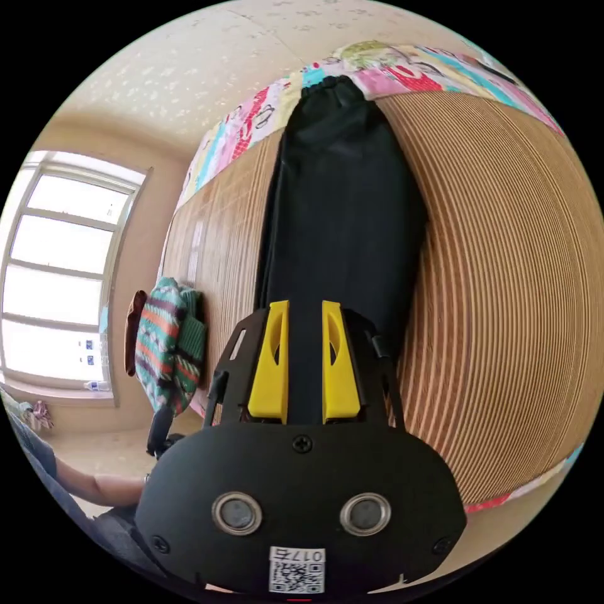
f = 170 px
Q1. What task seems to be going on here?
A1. Someone seems to be using a gripper to handle or fold clothes.

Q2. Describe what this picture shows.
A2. A black gripper with yellow fingers is held over a dark piece of clothing lying on a striped brown mat with a colourful cloth around its edge, in a room with a bright window.

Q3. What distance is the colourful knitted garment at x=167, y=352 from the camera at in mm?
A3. around 375mm

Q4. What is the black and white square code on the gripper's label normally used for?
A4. Being scanned to read information

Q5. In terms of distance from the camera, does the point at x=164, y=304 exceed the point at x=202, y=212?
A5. nope

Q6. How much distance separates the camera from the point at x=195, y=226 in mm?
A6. around 568mm

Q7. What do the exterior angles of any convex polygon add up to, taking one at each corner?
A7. They always add up to 360 degrees.

